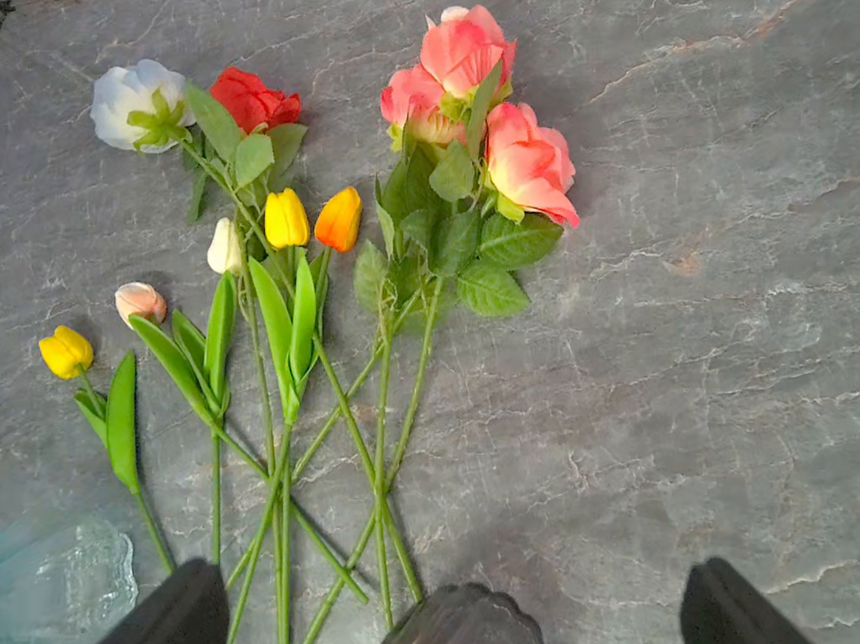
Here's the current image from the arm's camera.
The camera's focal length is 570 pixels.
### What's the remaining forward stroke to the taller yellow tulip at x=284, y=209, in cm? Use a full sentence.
The forward offset of the taller yellow tulip at x=284, y=209 from the gripper's fingertips along the tool axis is 35.2 cm.

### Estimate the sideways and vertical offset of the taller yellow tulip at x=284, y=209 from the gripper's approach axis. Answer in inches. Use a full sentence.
Aligning the claw with the taller yellow tulip at x=284, y=209 in gripper coordinates takes 5.2 in to the left and 2.6 in down.

